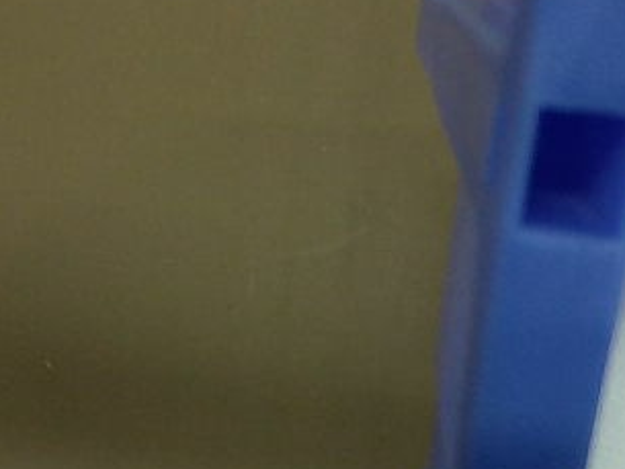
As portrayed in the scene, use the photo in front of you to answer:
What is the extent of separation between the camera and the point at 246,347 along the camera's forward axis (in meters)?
0.34

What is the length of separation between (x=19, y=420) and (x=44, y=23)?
0.469 feet

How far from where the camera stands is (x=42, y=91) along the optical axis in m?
0.32

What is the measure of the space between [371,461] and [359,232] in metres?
0.09

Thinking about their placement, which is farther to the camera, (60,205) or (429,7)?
(60,205)

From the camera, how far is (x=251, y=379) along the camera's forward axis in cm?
33.8

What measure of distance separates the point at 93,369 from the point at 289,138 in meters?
0.11

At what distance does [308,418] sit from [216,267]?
64 mm

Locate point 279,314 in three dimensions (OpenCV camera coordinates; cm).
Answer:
(-1.1, 2.8, 33.0)

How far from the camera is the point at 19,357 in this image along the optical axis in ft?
1.15

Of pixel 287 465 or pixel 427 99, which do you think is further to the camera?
pixel 287 465

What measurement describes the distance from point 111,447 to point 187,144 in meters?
0.12

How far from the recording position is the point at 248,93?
0.31 m

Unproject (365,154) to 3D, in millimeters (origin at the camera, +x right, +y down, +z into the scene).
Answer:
(18, -26, 312)

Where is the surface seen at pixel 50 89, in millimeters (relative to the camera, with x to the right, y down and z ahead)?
(-85, -47, 322)

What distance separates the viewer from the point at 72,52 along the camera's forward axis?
31.8cm

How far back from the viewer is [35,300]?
1.124 ft

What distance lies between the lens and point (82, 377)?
0.35 meters

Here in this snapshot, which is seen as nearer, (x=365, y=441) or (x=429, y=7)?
(x=429, y=7)

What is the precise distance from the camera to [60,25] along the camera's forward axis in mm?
317

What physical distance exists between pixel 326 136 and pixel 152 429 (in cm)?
12.6
